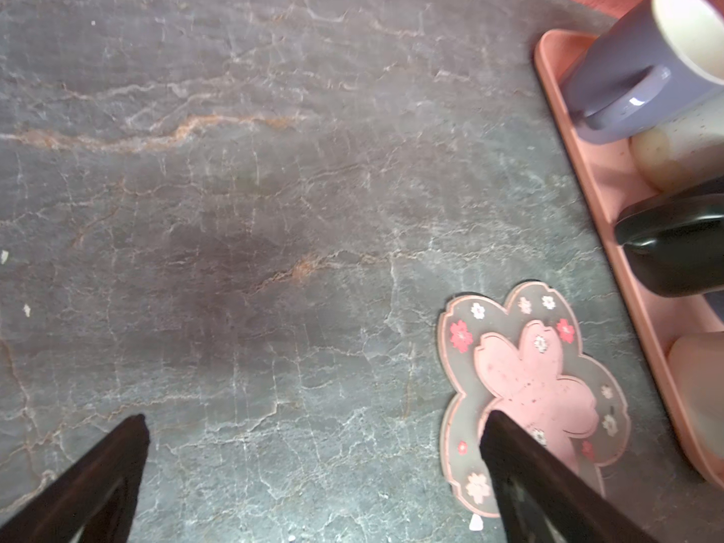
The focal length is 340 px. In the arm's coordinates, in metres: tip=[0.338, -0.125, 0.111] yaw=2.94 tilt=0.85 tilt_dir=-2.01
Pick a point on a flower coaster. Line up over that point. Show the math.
Flower coaster: at (518, 369)
Where the gripper would land: (263, 405)
Offset right in the image ≈ 0.167 m
Offset up in the image ≈ 0.017 m
Image right, in the arm's axes = (cos(yaw), sin(yaw)) = (cos(2.94), sin(2.94)) = (-0.980, 0.200)
Image up, in the arm's axes = (-sin(yaw), cos(yaw)) = (-0.200, -0.980)
Move = offset right * image right + offset up * image up = 0.167 * (-0.980, 0.200) + 0.017 * (-0.200, -0.980) = (-0.167, 0.017) m
Target = tip + move = (0.338, -0.125) + (-0.167, 0.017) = (0.171, -0.108) m
Distance to move = sqrt((-0.167)^2 + 0.017^2) = 0.168 m
Lined up to begin with (within 0.02 m)? 0.168 >= 0.02, so no
